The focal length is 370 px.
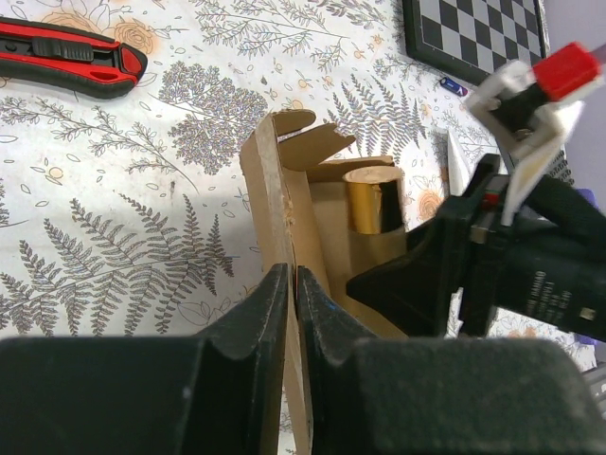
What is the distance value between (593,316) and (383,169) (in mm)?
144

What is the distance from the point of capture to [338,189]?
30.3 cm

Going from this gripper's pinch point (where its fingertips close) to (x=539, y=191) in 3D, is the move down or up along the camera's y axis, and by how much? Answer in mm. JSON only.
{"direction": "up", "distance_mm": 38}

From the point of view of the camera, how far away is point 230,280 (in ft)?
0.93

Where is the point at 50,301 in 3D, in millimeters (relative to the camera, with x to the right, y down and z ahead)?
(-148, 43, 222)

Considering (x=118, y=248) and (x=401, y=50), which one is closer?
(x=118, y=248)

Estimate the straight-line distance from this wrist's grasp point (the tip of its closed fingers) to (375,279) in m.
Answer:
0.11

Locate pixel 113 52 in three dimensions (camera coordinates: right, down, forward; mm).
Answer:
(-122, -119, 246)

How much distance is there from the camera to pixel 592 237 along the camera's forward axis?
18.2 cm

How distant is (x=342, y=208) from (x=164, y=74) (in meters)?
0.17

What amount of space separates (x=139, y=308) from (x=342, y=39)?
1.055 ft

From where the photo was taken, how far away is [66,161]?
236 millimetres

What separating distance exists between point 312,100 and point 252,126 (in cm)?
7.4

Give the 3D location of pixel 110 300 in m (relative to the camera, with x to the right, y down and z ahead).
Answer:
(-0.120, 0.045, 0.239)

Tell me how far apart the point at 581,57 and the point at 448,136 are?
292 mm

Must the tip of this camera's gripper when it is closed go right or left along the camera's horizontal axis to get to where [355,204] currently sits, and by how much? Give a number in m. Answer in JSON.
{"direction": "right", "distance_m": 0.042}

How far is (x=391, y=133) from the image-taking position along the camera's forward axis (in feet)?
1.32

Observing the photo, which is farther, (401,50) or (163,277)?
(401,50)

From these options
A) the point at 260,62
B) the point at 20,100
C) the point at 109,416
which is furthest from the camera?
the point at 260,62

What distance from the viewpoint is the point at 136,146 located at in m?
0.26

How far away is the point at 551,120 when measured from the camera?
0.523 feet

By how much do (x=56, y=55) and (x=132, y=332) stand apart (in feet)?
0.59

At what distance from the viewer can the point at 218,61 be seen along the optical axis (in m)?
0.30

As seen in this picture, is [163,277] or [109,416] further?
[163,277]

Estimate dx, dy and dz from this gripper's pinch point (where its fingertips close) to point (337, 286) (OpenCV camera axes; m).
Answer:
(0.032, 0.023, 0.126)

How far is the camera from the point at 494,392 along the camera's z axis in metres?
0.03

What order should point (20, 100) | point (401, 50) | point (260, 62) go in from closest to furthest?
point (20, 100) < point (260, 62) < point (401, 50)
